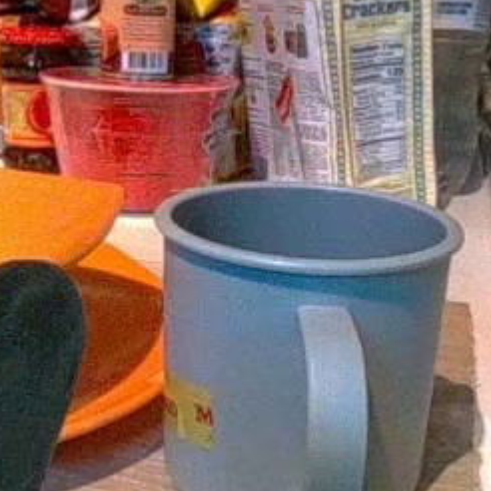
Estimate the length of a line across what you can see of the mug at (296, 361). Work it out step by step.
Real size ≈ 6.8 cm
Opposite edges: (166, 361), (436, 361)
Size in the image = 436 - 166 = 270 px
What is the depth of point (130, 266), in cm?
36.2
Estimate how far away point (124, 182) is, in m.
0.48
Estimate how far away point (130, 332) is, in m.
0.30
